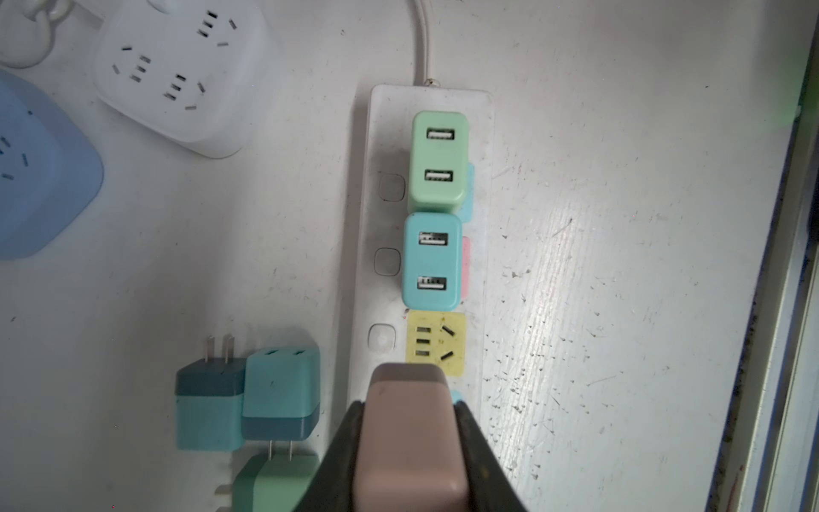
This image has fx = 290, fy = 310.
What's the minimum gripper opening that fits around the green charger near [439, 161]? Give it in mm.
My estimate is 26 millimeters.
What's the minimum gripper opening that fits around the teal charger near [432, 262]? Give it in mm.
My estimate is 26 millimeters.
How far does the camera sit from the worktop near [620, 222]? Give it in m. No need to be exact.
That's 0.20 meters.
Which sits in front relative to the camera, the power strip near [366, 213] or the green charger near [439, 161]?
It's the green charger.
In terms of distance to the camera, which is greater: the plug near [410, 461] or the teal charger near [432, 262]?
The teal charger is further.
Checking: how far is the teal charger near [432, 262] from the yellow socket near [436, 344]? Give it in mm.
roughly 64 millimeters
